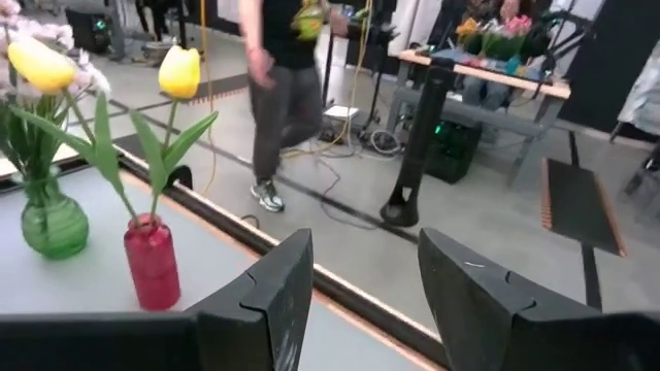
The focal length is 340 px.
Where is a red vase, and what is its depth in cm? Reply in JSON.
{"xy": [147, 237], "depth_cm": 39.0}
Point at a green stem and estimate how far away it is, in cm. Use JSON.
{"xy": [65, 92], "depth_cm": 30.6}
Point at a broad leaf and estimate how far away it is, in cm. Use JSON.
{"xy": [175, 153], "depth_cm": 35.4}
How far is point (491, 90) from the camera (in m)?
2.98
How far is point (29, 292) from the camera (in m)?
0.44
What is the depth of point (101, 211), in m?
0.59
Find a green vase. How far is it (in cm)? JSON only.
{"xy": [54, 217], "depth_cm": 46.3}
